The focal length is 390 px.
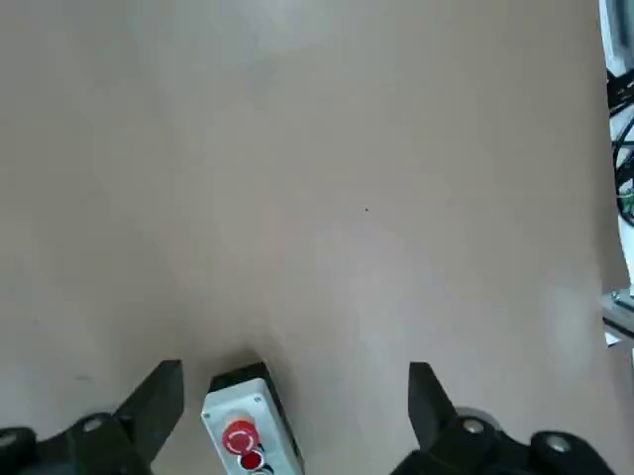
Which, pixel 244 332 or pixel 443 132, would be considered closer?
pixel 443 132

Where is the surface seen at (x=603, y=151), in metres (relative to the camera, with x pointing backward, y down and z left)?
(-0.443, -0.106, -0.331)

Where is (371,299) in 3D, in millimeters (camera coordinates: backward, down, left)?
(-466, 68, -65)

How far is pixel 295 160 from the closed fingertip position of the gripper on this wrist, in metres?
0.300

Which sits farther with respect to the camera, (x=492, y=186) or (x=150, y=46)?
(x=492, y=186)

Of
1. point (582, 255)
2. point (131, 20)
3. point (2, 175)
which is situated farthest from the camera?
point (582, 255)

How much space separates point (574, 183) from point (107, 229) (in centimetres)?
53.8

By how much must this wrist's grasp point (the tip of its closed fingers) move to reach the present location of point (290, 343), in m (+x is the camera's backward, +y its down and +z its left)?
(-0.317, 0.074, 0.026)

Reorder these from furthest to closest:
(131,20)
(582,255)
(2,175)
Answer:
(582,255) → (2,175) → (131,20)

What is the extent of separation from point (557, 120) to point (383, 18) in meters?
0.226

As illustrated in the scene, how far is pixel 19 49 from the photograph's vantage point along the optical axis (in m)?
0.375

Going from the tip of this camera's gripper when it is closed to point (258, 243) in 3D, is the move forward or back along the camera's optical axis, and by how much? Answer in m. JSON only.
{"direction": "forward", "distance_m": 0.284}

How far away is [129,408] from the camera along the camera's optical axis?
10.8 centimetres

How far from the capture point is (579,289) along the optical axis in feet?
1.585

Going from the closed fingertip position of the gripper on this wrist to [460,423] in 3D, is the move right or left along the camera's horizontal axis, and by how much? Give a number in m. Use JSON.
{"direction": "right", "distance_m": 0.044}

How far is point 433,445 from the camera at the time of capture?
87 millimetres

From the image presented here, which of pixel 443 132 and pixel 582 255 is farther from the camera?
pixel 582 255

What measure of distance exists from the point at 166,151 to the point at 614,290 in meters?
0.568

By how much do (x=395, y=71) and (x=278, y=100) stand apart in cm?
12.8

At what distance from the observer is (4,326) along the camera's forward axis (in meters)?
0.440

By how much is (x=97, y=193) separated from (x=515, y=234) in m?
0.480

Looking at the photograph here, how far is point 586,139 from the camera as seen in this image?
438 millimetres

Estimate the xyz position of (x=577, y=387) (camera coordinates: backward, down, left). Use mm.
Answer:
(-519, 197, -352)

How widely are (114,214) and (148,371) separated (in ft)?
0.644

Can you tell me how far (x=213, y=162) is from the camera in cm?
41.4

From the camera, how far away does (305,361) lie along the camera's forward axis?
48.0 cm

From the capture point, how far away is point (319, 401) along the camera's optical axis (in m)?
0.495
